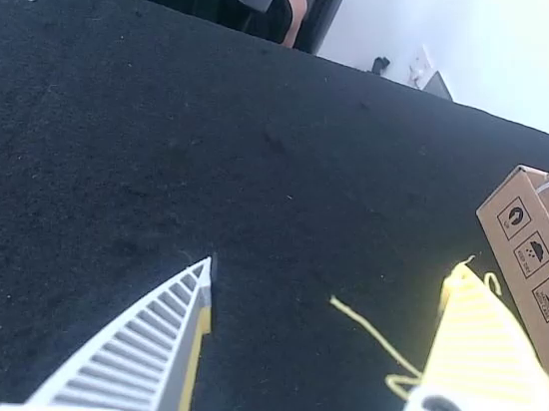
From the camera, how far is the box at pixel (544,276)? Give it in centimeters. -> 29.1 centimeters
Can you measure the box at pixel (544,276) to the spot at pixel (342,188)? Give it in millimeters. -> 137 millimeters
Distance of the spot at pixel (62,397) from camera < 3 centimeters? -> No
